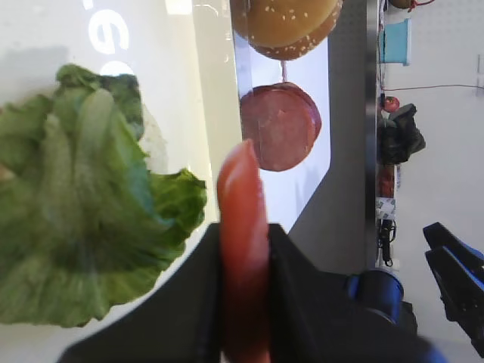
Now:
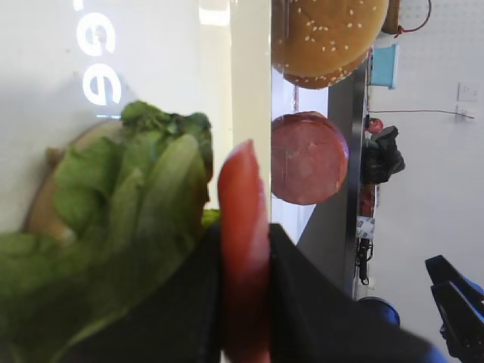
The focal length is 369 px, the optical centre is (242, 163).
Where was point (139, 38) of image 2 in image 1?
[84, 15]
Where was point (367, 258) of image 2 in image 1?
[390, 239]
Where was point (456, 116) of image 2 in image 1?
[477, 89]
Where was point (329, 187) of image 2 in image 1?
[299, 152]
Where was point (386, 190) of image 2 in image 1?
[407, 170]
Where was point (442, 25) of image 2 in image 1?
out of view
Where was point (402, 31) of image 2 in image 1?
[416, 5]
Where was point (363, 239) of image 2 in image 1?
[385, 220]
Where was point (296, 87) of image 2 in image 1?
[283, 64]
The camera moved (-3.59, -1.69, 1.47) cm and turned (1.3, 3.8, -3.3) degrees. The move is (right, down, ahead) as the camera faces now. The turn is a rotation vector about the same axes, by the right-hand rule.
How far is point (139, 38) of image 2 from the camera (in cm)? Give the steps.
In image 1: (84, 15)
Lens distortion: small
With the camera's turn undone = (84, 15) rotated by (-1.3, -3.8, 3.3) degrees = (65, 11)
Disparity in x = 65 - 139 = -74 px
Pixels from centre = 65 - 242 = -177 px
Depth = (focal length × move right - pixels from centre × move ahead) / disparity = (369 × (-3.59) - (-177) × 1.47) / (-74) = (-1324.71 - (-260.19)) / (-74) = -1064.52 / (-74) = 14.4 cm
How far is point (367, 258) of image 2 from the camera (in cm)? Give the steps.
In image 1: (390, 239)
Lens distortion: small
With the camera's turn undone = (390, 239) rotated by (-1.3, -3.8, 3.3) degrees = (358, 253)
Disparity in x = 358 - 367 = -9 px, too small to triangulate
Estimated depth ≈ 165.7 cm
